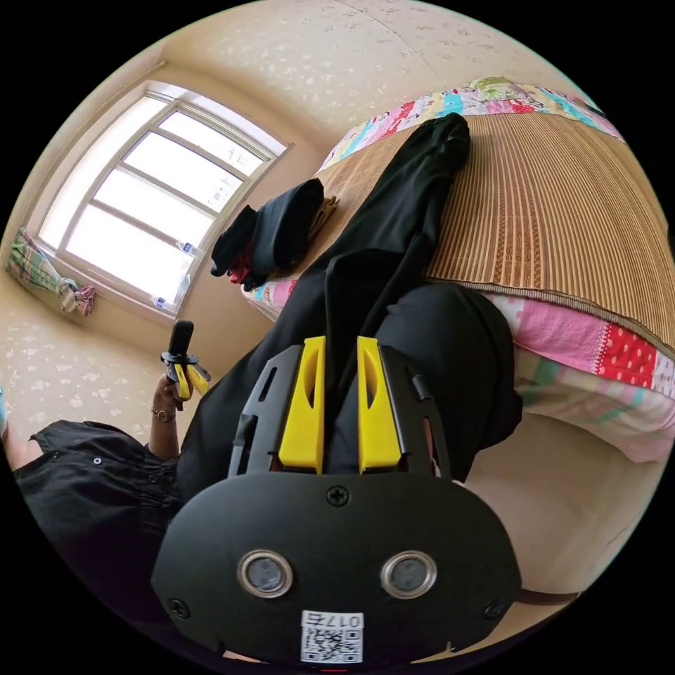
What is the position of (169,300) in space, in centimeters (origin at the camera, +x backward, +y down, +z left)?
(-115.4, -34.2, 129.0)

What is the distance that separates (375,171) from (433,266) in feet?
1.696

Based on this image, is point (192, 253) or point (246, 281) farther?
point (192, 253)

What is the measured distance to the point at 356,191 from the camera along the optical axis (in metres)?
0.512

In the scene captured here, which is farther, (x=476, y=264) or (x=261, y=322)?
(x=261, y=322)

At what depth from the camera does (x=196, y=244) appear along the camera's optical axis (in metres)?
1.184

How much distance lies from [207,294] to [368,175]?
1.314m

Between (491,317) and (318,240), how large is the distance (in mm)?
532

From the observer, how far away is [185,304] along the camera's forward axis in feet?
3.813

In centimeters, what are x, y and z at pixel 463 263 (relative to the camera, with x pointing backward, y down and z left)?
(-21.6, -10.8, -16.5)

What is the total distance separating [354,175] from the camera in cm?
58.3

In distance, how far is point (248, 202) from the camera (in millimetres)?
1193

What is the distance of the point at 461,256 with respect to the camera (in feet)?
0.725

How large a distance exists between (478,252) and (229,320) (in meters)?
1.585

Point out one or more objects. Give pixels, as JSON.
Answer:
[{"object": "window", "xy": [140, 204]}, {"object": "black pants", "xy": [393, 232]}, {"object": "colourful quilt", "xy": [597, 351]}]

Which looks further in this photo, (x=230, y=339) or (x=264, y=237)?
(x=230, y=339)

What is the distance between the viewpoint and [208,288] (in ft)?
4.057

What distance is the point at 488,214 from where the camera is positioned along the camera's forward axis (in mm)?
205
